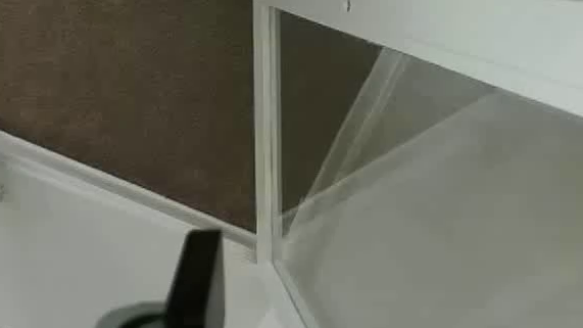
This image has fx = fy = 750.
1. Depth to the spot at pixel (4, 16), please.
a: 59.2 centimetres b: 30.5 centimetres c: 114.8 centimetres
c
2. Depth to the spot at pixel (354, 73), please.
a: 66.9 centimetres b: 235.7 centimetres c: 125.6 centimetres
c
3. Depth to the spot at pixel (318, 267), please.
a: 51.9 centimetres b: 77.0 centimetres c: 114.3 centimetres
c
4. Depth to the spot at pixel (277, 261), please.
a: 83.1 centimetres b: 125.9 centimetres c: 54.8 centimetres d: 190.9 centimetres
b
